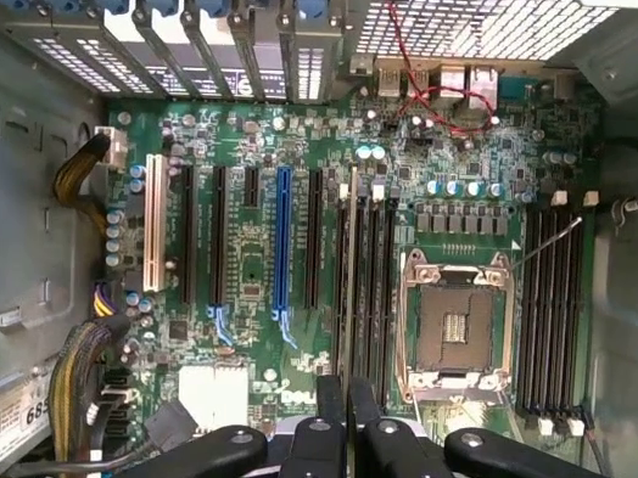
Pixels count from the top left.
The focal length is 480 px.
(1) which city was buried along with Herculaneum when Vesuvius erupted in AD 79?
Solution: Pompeii
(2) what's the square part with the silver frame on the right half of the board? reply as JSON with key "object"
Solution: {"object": "CPU socket"}
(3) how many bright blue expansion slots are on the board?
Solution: just one
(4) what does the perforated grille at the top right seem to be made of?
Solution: metal
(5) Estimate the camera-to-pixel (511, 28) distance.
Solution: 23.9 centimetres
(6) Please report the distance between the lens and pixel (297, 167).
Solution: 31.1 centimetres
